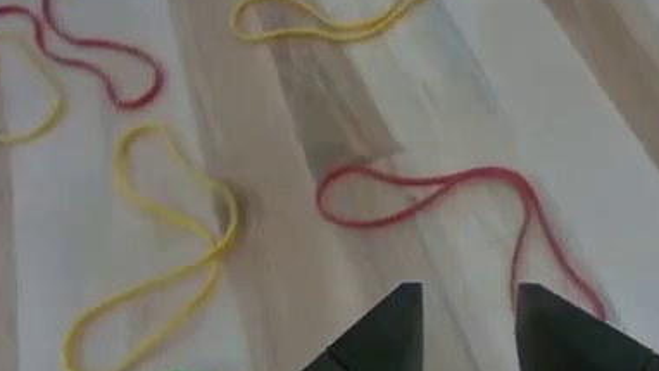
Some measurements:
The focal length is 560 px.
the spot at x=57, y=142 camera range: 28.8cm
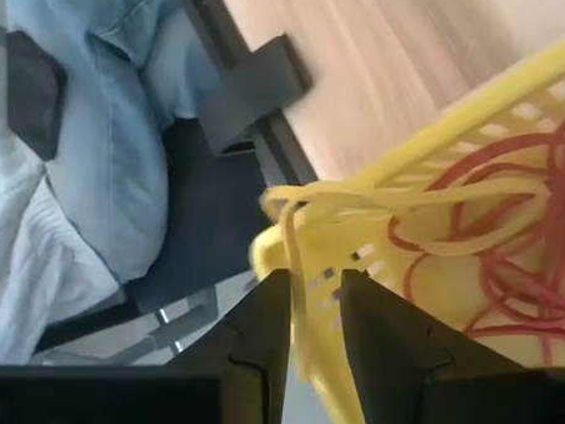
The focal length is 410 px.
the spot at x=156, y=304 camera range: 72.4cm
